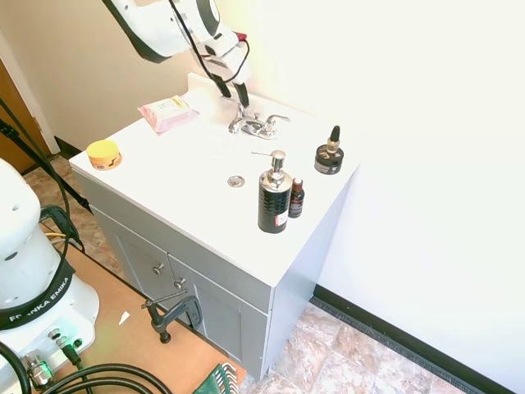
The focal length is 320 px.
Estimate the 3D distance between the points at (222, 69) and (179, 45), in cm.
15.8
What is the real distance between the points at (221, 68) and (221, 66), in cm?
1.0
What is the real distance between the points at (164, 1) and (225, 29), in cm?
15.3
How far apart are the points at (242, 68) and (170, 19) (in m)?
0.193
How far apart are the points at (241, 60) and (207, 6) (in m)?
0.148
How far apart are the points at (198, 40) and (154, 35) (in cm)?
8.2
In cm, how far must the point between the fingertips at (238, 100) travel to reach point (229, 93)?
4.2
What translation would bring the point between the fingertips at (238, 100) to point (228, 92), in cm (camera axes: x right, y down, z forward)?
-2.9, -2.8, 1.5
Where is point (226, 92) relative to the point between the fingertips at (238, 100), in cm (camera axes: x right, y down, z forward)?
-3.4, -2.7, 1.2
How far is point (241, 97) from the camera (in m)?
0.841
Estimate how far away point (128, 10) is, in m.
0.559
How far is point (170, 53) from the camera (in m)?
0.659
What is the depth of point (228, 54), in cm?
72.2
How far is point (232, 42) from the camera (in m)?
0.713
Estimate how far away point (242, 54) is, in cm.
73.4
